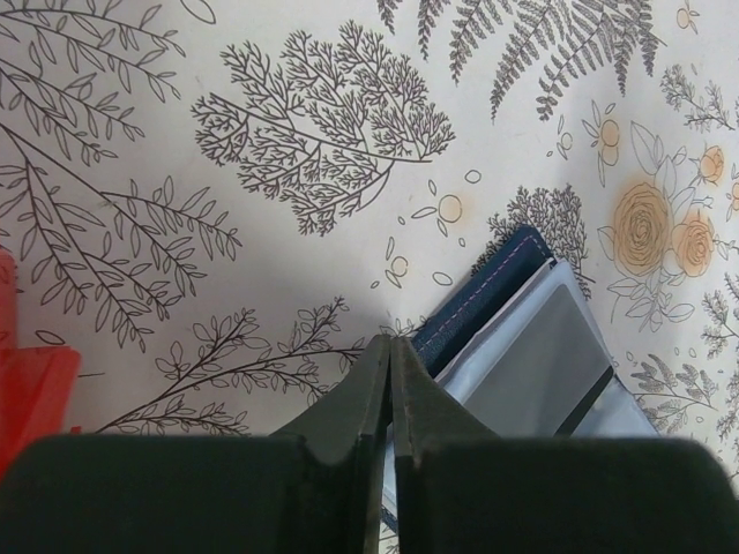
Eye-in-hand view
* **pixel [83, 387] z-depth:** 4.7 in
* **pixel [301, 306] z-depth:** 5.5 in
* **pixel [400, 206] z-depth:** 5.9 in
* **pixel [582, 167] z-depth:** 7.2 in
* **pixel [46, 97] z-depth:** 4.3 in
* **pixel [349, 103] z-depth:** 5.5 in
